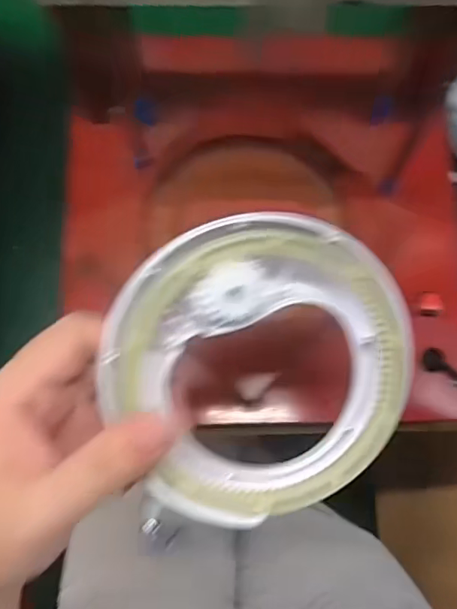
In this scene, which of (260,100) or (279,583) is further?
(279,583)

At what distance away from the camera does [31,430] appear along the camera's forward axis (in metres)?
0.217

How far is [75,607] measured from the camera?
0.460 metres

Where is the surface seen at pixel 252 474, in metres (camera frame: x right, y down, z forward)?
(0.011, 0.080, 0.233)

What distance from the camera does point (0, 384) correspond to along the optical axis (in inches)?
8.72

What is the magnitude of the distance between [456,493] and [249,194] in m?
0.643

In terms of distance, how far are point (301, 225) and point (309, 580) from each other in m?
0.404

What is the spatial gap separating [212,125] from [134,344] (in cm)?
21.9

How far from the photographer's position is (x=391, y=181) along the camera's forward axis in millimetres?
345

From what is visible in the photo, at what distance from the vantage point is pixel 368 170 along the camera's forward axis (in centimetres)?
35.4

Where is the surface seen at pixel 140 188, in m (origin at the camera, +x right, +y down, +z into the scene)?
(-0.058, -0.076, 0.364)

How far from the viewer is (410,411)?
0.420 metres

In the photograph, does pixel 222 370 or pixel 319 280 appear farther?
pixel 222 370

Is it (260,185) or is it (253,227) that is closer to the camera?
(253,227)

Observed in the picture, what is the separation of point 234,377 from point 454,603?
2.097ft

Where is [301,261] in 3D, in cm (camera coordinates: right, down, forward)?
(3.1, -1.7, 21.8)

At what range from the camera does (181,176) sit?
14.31 inches

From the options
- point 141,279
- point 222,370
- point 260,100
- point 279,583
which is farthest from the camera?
point 279,583

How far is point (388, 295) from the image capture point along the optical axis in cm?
22.5

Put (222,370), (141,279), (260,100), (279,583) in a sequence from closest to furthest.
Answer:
1. (141,279)
2. (222,370)
3. (260,100)
4. (279,583)

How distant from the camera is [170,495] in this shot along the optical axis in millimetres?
218

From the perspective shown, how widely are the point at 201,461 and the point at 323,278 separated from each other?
0.323ft

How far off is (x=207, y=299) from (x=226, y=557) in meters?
0.373
